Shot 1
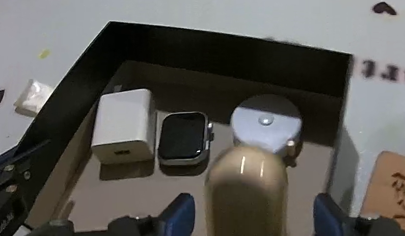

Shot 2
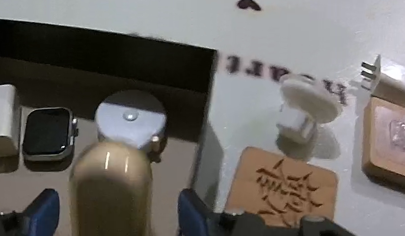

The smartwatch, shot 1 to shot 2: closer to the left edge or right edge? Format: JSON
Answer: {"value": "left edge"}
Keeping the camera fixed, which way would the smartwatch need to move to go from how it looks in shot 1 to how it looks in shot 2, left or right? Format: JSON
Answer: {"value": "left"}
